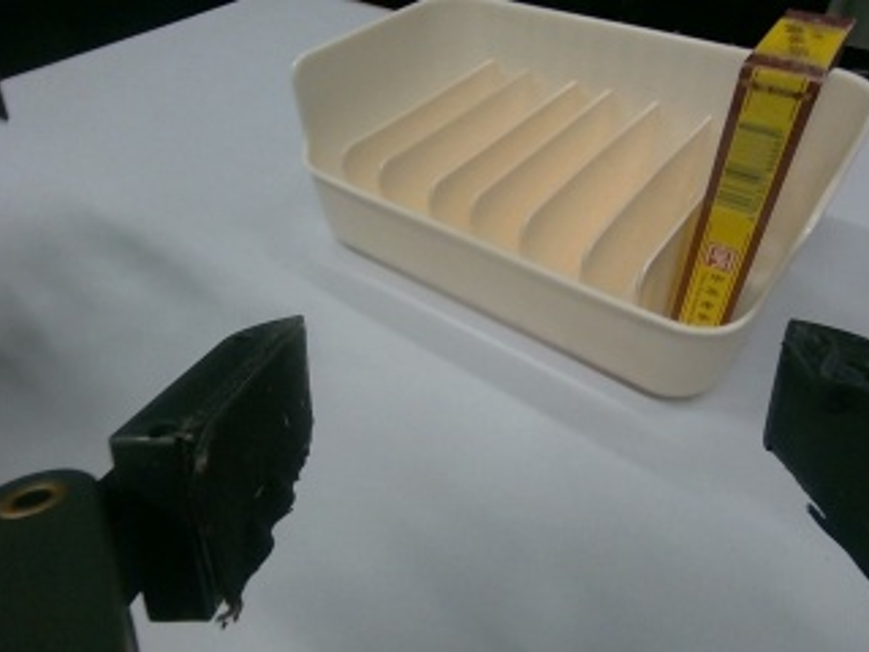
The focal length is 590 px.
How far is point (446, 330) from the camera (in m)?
0.28
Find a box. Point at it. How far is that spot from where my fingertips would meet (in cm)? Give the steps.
Where the fingertips would meet: at (526, 359), depth ≈ 11.2 cm
Box: at (756, 175), depth ≈ 19.7 cm
Forward = object depth − fingertip depth = 19.7 − 11.2 = 8.5 cm
Right of the fingertips ≈ 8.4 cm
Down from the fingertips ≈ -5.7 cm
Straight-line distance = √(forward² + right² + down²) = √(8.5² + 8.4² + (-5.7)²) = 13.2 cm
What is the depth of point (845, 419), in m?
0.07
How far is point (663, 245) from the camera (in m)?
0.22
